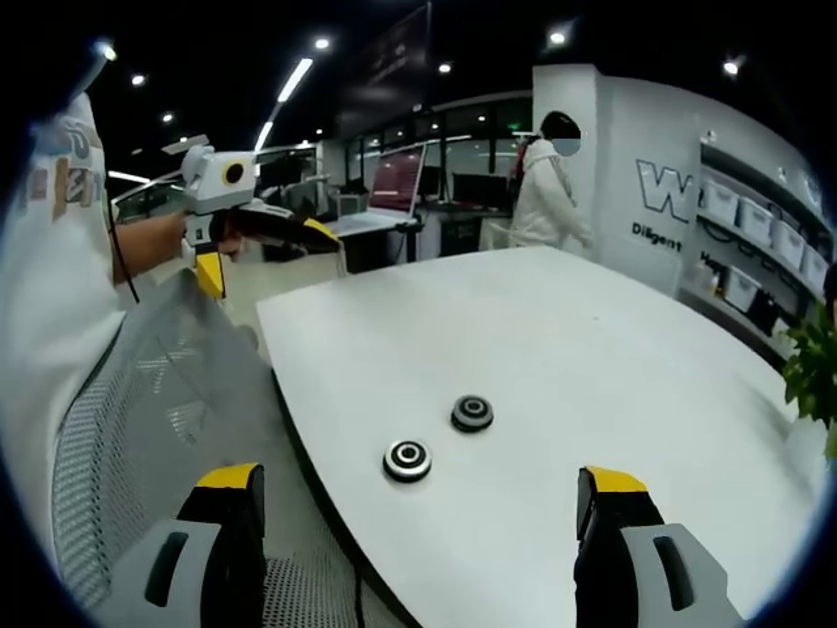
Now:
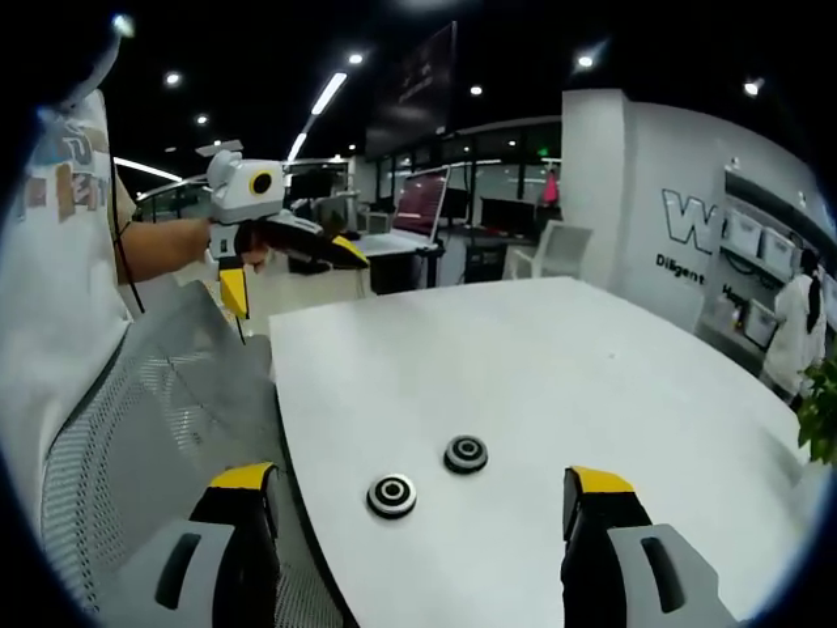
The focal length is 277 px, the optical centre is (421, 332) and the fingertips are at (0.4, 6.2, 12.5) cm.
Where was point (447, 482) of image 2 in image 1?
[457, 440]
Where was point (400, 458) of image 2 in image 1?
[407, 421]
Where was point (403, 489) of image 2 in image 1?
[419, 452]
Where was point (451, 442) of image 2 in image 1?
[457, 402]
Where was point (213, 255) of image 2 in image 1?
[190, 243]
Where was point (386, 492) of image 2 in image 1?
[402, 455]
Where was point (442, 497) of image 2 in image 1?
[453, 457]
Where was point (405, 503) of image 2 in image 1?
[422, 465]
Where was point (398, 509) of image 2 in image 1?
[415, 472]
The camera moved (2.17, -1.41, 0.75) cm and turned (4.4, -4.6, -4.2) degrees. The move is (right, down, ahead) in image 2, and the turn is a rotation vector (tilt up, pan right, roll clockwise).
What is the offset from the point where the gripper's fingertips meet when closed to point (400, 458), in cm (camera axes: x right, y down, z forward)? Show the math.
In image 1: (407, 421)
Lens distortion: small
With the camera's turn undone = (407, 421) rotated by (-4.4, 4.6, 4.2) degrees = (422, 444)
Parallax in x = 422 - 400 = 22 px
Pixels from centre = 422 - 421 = 1 px
Depth = (focal length × move right - pixels from centre × move ahead) / parallax = (277 × 2.17 - 1 × 0.75) / 22 = (601.09 - 0.75) / 22 = 600.34 / 22 = 27.3 cm
Right of the camera ≈ -2.2 cm
Down from the camera ≈ 13.5 cm
From the fingertips = (right, down, depth) - fingertips = (-2.2, 13.5, 27.3) - (0.4, 6.2, 12.5) = (-2.6, 7.3, 14.8) cm
Between the fingers? no
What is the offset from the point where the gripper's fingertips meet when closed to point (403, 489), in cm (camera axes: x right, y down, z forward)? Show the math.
In image 1: (419, 452)
Lens distortion: large, but it has little effect on this depth
With the camera's turn undone = (419, 452) rotated by (-4.4, 4.6, 4.2) degrees = (432, 479)
Parallax in x = 432 - 403 = 29 px
Pixels from centre = 432 - 421 = 11 px
Depth = (focal length × move right - pixels from centre × move ahead) / parallax = (277 × 2.17 - 11 × 0.75) / 29 = (601.09 - 8.25) / 29 = 592.84 / 29 = 20.4 cm
Right of the camera ≈ -1.5 cm
Down from the camera ≈ 13.2 cm
From the fingertips = (right, down, depth) - fingertips = (-1.5, 13.2, 20.4) - (0.4, 6.2, 12.5) = (-1.9, 7.0, 7.9) cm
Between the fingers? no
